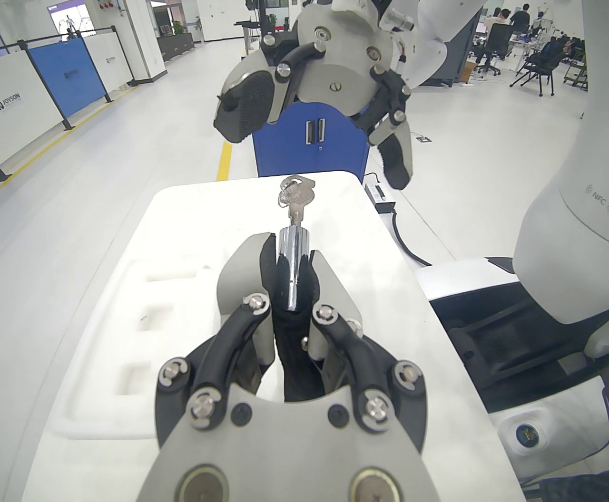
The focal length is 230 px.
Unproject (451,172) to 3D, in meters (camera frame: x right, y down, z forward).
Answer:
(1.360, -0.704, 1.874)

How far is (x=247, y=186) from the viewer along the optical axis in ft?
2.173

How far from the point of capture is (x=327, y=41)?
0.144 meters

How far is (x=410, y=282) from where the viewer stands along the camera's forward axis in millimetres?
414

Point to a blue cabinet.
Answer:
[311,143]

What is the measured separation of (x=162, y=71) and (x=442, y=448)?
712.9 cm

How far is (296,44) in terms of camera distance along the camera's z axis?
14.2 cm

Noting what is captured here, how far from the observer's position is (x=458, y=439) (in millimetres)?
253

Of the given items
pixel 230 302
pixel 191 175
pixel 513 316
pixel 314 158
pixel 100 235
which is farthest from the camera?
pixel 191 175

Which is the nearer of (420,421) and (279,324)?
(420,421)

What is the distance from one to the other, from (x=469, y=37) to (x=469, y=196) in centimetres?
363.4

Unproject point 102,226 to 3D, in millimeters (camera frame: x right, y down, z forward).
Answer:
(-1314, -197, 1531)

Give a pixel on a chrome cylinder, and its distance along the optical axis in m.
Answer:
[294,270], 0.114 m

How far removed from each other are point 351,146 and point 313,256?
1268mm

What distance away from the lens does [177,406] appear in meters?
0.063

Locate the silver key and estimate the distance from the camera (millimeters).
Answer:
(297, 195), 145 millimeters

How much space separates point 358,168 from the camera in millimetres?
1301

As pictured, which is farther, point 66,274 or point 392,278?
point 66,274

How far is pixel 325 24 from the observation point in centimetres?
14.4

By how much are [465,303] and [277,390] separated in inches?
26.73
